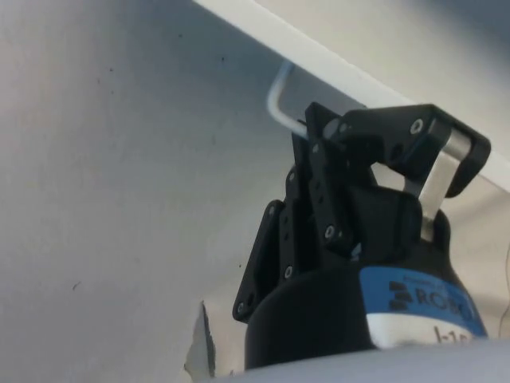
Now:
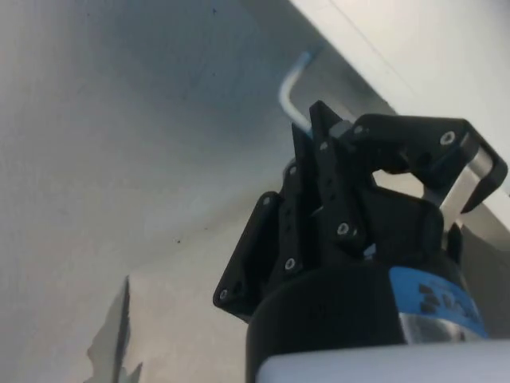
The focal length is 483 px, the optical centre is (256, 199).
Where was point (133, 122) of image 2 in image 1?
[175, 172]
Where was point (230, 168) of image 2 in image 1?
[273, 193]
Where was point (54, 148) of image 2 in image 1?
[115, 208]
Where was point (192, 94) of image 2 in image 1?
[221, 136]
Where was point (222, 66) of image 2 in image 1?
[243, 104]
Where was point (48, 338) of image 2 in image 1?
[149, 360]
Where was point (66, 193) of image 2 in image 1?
[134, 242]
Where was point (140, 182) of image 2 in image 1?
[193, 221]
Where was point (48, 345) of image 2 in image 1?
[150, 366]
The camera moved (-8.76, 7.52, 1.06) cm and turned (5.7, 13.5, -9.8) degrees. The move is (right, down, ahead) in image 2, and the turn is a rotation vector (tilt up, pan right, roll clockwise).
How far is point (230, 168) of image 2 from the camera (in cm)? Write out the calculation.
Match in image 1: (273, 193)
Lens distortion: small
Corrected for the turn = (273, 193) rotated by (-5.7, -13.5, 9.8) degrees = (155, 235)
Parallax in x = 155 - 230 = -75 px
Pixels from centre = 155 - 256 = -101 px
Depth = (focal length * move right - pixels from centre * move ahead) / parallax = (483 * (-8.76) - (-101) * 1.06) / (-75) = (-4231.08 - (-107.06)) / (-75) = -4124.02 / (-75) = 55.0 cm
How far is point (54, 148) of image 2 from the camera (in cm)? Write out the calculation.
Match in image 1: (115, 208)
Lens distortion: small
Corrected for the turn = (115, 208) rotated by (-5.7, -13.5, 9.8) degrees = (-25, 222)
Parallax in x = -25 - 54 = -79 px
Pixels from centre = -25 - 256 = -281 px
Depth = (focal length * move right - pixels from centre * move ahead) / parallax = (483 * (-8.76) - (-281) * 1.06) / (-79) = (-4231.08 - (-297.86)) / (-79) = -3933.22 / (-79) = 49.8 cm
